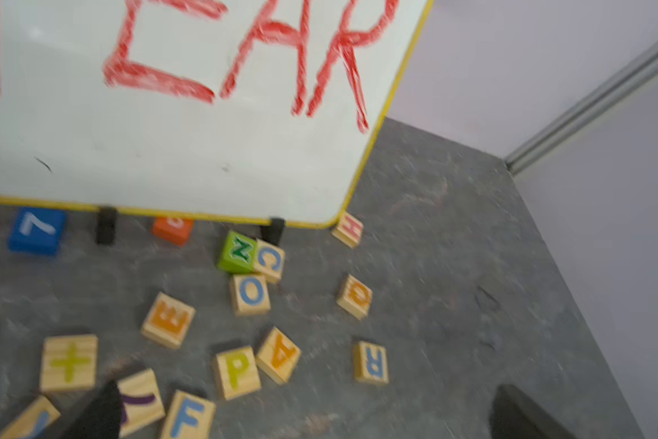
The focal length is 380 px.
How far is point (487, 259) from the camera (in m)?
0.564
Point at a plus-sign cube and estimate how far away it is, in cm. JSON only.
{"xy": [69, 352], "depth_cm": 24.8}
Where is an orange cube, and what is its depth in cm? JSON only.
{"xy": [170, 229], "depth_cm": 33.0}
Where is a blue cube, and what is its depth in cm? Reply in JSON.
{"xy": [39, 223], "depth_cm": 28.0}
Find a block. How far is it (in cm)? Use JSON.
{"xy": [185, 430], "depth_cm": 25.6}
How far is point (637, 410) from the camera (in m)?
0.587
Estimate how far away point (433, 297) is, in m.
0.463
